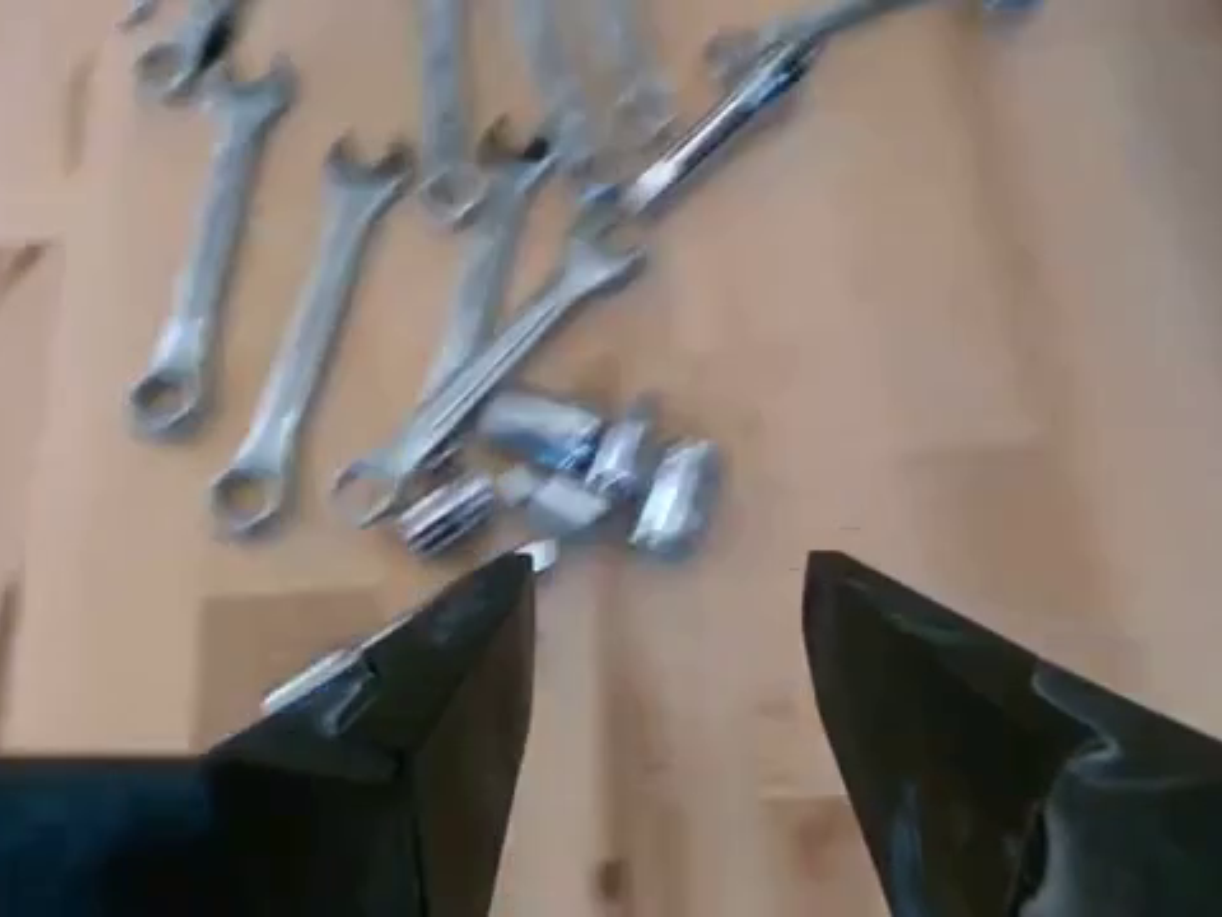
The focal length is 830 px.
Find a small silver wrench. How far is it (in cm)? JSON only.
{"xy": [599, 266], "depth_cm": 22.5}
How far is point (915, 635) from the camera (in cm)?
7.8
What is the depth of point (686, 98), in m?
0.250
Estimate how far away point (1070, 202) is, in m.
0.242
